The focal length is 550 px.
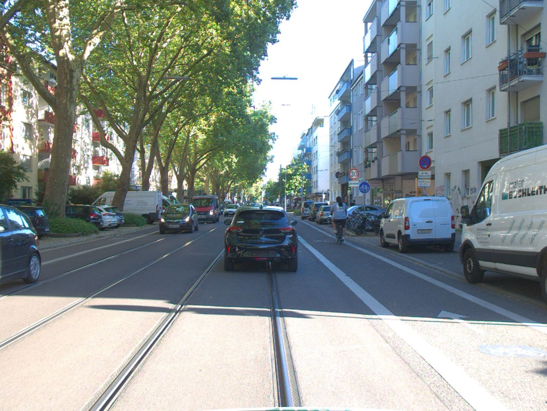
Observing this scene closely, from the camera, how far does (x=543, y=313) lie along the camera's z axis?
8.11m

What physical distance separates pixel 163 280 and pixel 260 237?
2180 millimetres

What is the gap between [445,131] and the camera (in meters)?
32.2

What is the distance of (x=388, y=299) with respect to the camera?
9.04 meters

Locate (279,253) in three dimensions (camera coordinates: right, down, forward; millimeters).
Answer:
(127, 987, 11935)

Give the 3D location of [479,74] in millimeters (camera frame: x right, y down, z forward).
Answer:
(10137, -6111, 26979)

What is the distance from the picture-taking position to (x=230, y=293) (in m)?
9.53

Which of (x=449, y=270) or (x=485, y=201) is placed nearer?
(x=485, y=201)

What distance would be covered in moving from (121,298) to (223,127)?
178 ft

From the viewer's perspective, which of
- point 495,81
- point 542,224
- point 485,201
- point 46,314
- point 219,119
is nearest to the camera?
point 46,314

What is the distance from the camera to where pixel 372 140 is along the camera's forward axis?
152 ft

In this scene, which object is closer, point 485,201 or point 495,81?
point 485,201

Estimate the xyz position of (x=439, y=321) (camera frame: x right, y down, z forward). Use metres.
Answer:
(2.20, 1.46, 7.31)

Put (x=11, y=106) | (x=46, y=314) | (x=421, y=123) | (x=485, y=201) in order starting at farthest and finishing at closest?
(x=11, y=106)
(x=421, y=123)
(x=485, y=201)
(x=46, y=314)

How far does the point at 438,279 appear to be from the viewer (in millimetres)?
11695

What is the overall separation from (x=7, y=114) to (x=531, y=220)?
46266 mm

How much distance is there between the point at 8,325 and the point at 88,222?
74.8 feet

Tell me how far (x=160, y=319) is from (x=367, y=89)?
45.6 meters

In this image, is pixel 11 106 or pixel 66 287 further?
pixel 11 106

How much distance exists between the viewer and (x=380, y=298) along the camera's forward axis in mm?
9055

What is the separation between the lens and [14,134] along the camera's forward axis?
155ft

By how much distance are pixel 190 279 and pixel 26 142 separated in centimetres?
4420

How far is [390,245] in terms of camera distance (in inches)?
835
